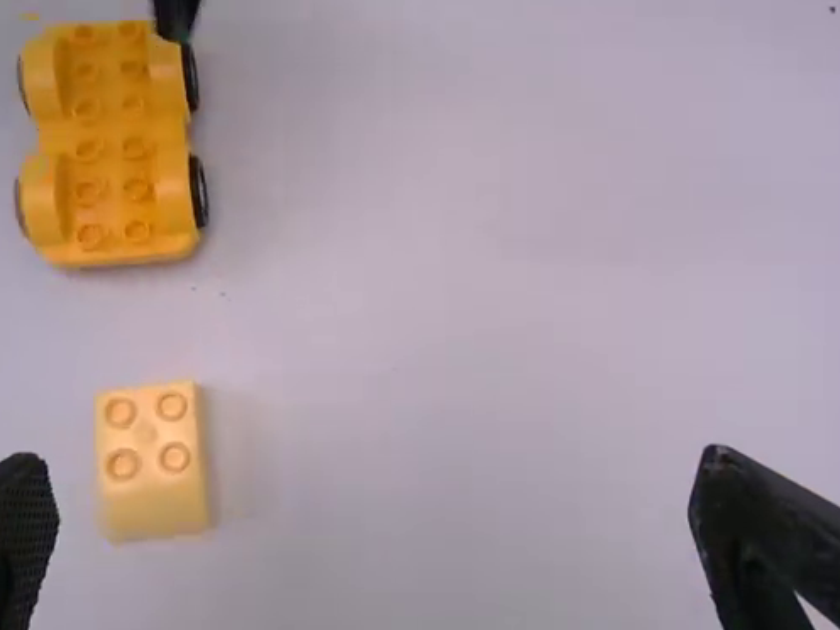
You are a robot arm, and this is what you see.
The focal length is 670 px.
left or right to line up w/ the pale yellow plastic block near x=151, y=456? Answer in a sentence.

In the photo, the pale yellow plastic block near x=151, y=456 is found to the left of the gripper.

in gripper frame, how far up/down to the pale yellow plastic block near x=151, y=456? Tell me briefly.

Move the gripper 0.076 m down.

